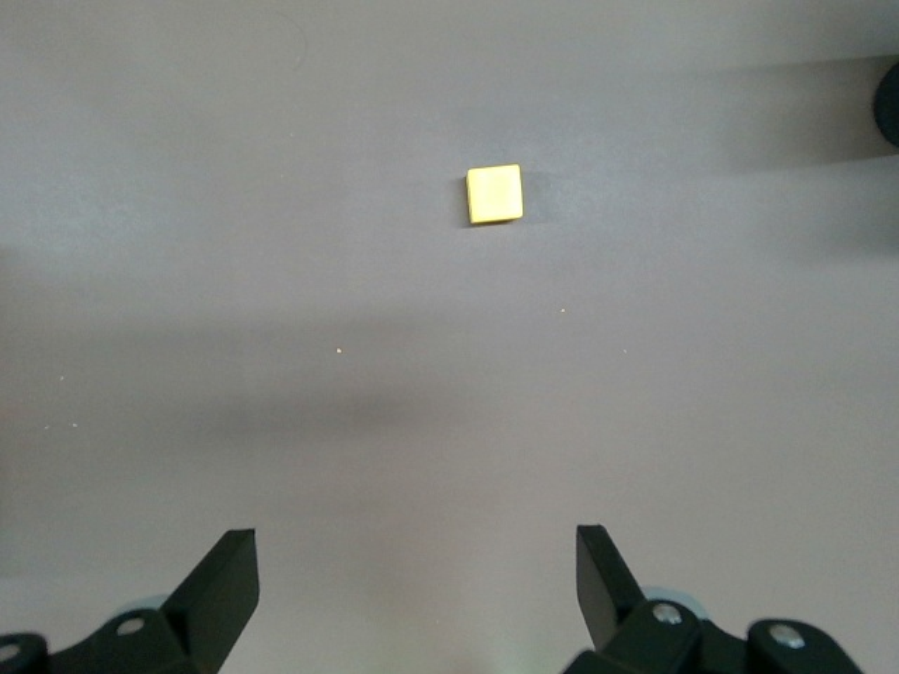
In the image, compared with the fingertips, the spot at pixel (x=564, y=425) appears higher.
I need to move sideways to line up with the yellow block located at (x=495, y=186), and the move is 5 centimeters to the right.
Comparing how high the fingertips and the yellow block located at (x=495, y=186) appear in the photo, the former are lower.
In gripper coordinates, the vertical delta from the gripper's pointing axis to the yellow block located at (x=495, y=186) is 16 centimeters up.
